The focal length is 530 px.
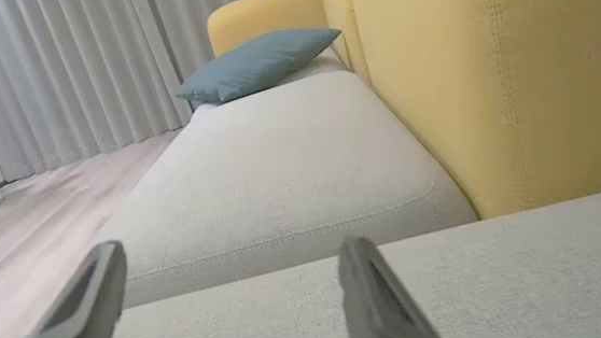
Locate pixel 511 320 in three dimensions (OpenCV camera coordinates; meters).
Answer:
(0.117, 0.086, 0.310)

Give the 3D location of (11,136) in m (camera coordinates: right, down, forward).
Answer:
(-2.251, -0.266, 3.905)

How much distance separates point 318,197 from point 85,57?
3.56 metres

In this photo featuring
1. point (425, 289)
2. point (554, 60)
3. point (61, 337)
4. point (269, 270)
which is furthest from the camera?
point (269, 270)

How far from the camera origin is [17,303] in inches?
61.34

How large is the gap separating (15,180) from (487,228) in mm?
4289

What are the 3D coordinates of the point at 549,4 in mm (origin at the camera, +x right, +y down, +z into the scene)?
(217, -143, 512)

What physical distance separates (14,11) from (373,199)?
3.87m

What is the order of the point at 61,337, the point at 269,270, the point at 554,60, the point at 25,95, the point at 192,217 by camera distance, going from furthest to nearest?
the point at 25,95
the point at 192,217
the point at 269,270
the point at 554,60
the point at 61,337

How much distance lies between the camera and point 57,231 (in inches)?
87.16

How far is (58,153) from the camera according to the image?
394.0 centimetres

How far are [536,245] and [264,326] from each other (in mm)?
196

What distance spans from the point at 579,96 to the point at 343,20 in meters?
1.35

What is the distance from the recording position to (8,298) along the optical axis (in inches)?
63.63

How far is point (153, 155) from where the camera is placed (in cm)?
323.0

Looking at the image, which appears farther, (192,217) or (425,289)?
(192,217)

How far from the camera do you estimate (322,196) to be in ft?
2.22

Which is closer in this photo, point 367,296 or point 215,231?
point 367,296

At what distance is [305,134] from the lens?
95.6 centimetres

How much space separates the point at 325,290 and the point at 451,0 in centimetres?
34.5

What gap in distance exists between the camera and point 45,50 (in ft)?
12.24

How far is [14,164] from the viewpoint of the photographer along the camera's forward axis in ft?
12.99

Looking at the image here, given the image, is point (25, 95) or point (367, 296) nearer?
point (367, 296)
